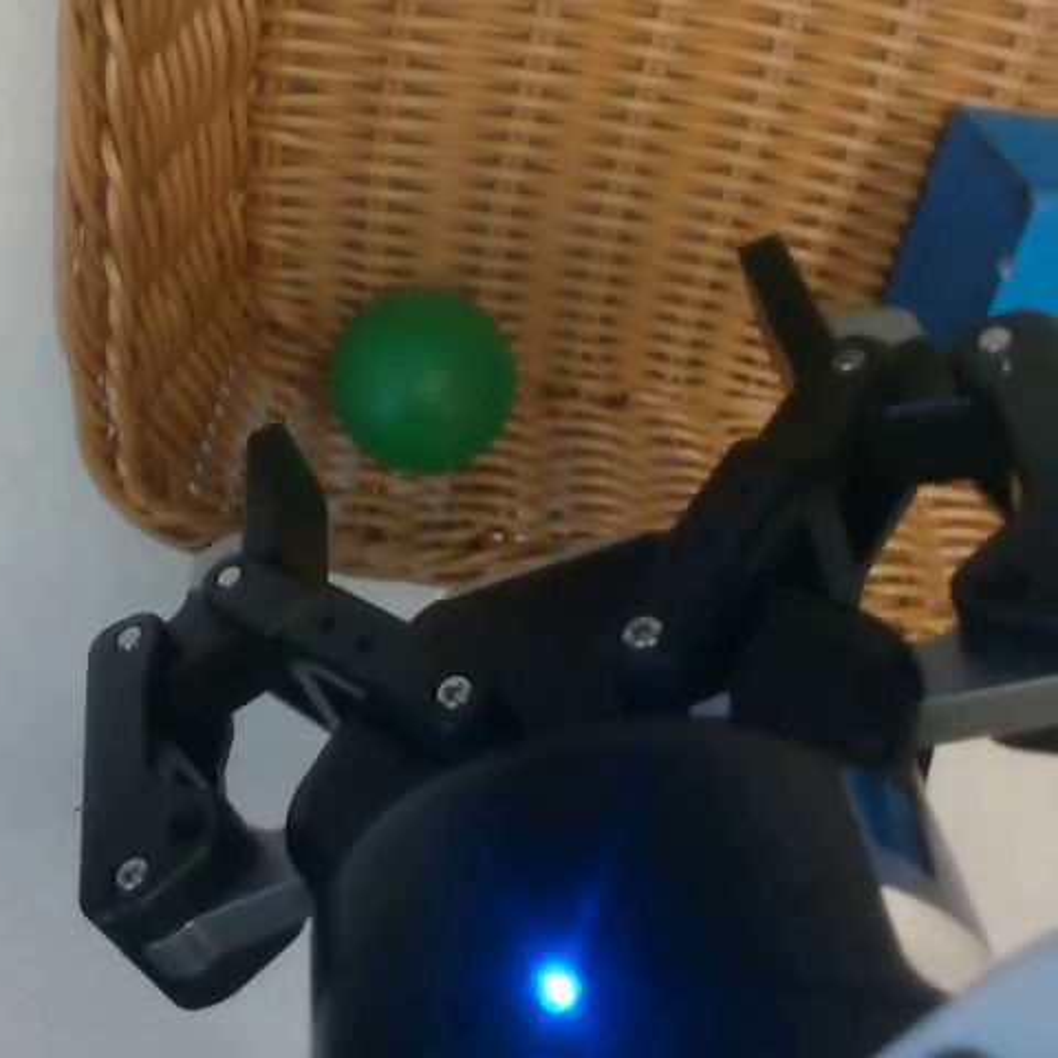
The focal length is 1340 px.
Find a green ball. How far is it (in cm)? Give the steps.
Pixel: (422, 382)
Edges: (357, 312), (491, 447)
Apparent span = sqrt((491 - 357)**2 + (447 - 312)**2) = 190 px
Actual span ~ 4.5 cm
Depth = focal length * actual span / apparent span = 1340 * 4.5 / 190 = 31.7 cm
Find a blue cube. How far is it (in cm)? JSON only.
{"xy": [984, 201], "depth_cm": 27.2}
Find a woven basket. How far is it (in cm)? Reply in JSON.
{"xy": [142, 265], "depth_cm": 27.7}
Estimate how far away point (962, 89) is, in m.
0.293
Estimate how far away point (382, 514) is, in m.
0.321
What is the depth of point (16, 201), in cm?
32.8
